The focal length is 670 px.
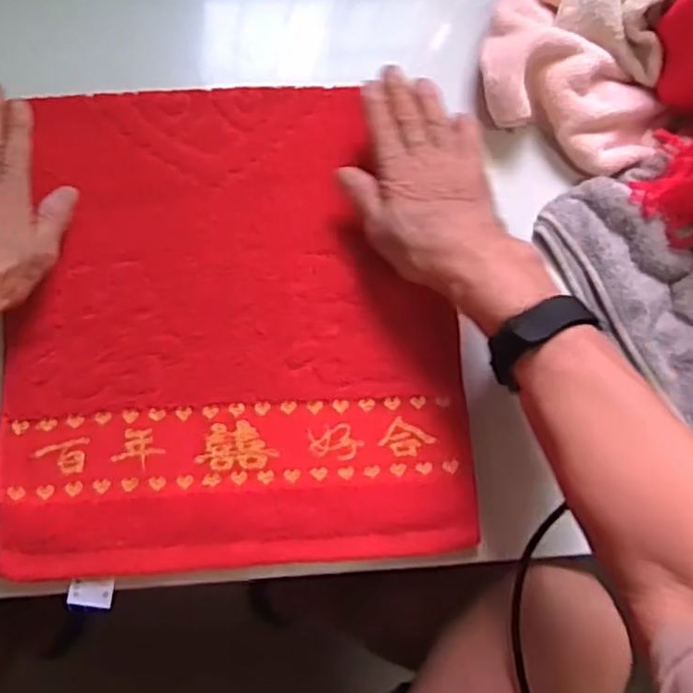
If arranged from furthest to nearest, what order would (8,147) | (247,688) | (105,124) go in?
(247,688)
(105,124)
(8,147)

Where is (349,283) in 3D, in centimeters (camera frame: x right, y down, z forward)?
(-0.3, -5.0, 50.7)

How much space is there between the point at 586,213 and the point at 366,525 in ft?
0.949

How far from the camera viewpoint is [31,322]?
44.9 cm

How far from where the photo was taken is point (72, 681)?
0.816 metres

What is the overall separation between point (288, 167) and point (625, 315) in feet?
0.897

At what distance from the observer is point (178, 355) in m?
0.472

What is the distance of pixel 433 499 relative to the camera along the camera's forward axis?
0.499m

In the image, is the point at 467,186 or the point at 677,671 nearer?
the point at 677,671

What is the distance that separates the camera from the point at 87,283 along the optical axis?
0.464 meters

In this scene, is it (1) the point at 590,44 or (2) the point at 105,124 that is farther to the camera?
(1) the point at 590,44

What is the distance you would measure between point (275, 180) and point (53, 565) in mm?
315

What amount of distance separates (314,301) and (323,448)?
4.18 inches

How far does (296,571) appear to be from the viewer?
48.2 cm

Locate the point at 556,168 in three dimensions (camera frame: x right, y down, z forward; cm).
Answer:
(16.3, -14.9, 57.0)

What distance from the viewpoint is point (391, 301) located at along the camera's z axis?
0.515 m

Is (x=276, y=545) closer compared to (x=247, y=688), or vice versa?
(x=276, y=545)

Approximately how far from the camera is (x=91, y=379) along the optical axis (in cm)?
45.6

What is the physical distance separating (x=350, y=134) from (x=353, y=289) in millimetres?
127

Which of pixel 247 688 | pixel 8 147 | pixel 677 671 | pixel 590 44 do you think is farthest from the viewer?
pixel 247 688

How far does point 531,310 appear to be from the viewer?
424 mm

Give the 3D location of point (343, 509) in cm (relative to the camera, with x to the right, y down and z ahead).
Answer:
(-0.8, 10.9, 48.3)

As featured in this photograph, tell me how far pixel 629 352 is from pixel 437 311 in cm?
14.2
